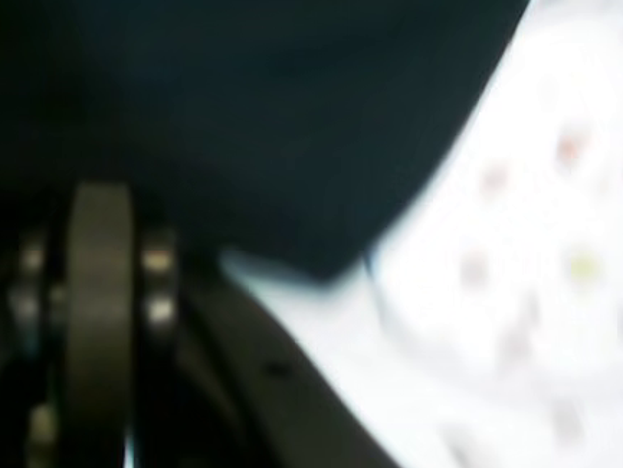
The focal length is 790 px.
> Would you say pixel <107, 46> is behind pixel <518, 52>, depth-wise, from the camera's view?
no
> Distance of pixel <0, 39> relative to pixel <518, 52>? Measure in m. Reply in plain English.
The Euclidean distance from pixel <518, 52> to pixel <0, 39> measures 0.140 metres.
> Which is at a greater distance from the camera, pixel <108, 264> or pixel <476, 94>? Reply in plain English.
Measured from the camera, the farther of pixel <108, 264> and pixel <476, 94> is pixel <476, 94>.
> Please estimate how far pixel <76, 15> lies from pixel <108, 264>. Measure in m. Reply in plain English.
The distance separating pixel <76, 15> and pixel <108, 264> is roughly 0.131 metres.
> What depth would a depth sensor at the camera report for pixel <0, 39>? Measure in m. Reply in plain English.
Along the camera's viewing axis, pixel <0, 39> is 0.198 metres out.
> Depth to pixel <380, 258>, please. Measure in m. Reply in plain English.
The depth of pixel <380, 258> is 0.223 metres.
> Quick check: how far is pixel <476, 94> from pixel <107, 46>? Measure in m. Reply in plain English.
Measured point to point, pixel <476, 94> and pixel <107, 46> are 0.100 metres apart.
